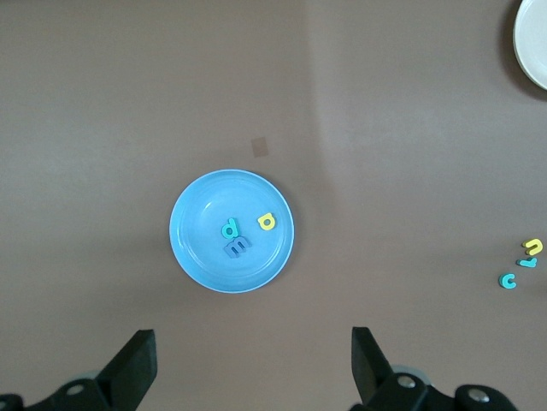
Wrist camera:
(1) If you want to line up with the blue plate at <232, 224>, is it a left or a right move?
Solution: left
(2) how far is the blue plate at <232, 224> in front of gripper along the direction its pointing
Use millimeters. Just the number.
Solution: 376
